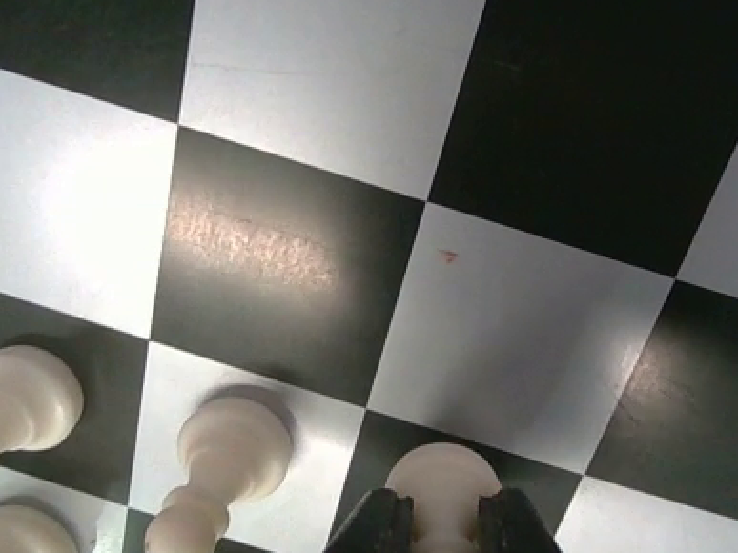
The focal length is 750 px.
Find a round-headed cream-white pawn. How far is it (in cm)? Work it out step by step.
Location: (233, 445)
Opposite edges: (145, 545), (271, 412)
Size in the image = sqrt((271 - 145)^2 + (545 - 412)^2) = 183 px
Physical size: about 2.3 cm
Distance from the camera = focal length * physical size / size in the image = 750 * 2.3 / 183 = 9.4 cm
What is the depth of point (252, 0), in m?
0.08
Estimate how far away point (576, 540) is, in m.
0.11
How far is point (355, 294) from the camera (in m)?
0.10
